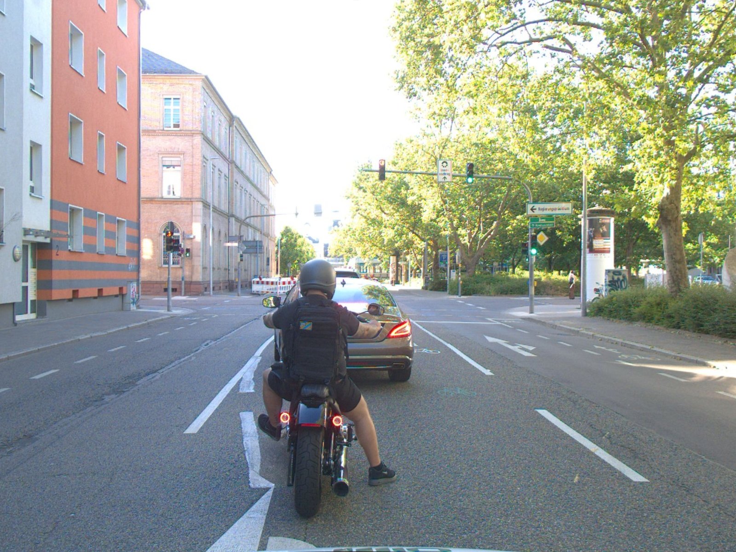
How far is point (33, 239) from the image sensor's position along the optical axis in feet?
66.8

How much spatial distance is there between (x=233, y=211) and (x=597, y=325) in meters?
42.4

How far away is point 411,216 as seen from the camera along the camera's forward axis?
229ft

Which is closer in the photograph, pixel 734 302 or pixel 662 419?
pixel 662 419

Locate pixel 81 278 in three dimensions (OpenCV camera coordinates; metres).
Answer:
(-9.34, 0.06, 24.04)

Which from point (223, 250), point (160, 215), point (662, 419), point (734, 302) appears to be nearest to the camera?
point (662, 419)

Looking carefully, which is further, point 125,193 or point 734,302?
point 125,193

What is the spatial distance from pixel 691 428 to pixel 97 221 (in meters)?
22.3

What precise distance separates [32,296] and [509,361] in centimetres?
1458

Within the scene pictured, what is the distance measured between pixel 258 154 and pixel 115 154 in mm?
50446

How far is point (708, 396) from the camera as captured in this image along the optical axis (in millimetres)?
10057

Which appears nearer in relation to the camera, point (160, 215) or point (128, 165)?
point (128, 165)

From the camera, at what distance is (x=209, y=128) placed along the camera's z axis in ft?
167

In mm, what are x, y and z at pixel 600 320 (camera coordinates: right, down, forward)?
(7514, 1374, 24238)

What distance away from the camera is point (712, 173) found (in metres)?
21.6

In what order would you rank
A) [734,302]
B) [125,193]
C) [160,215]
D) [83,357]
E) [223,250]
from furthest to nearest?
[223,250] > [160,215] > [125,193] > [734,302] > [83,357]

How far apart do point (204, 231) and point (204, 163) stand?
4.41 metres

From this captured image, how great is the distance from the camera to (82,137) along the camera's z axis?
24242 mm

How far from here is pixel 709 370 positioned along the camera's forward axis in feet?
42.1

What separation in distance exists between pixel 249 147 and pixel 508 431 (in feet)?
217

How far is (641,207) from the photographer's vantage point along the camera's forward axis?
70.7 ft

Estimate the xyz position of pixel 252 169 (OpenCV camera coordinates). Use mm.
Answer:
(-11564, -10245, 74309)

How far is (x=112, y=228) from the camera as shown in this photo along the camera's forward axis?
90.3 feet
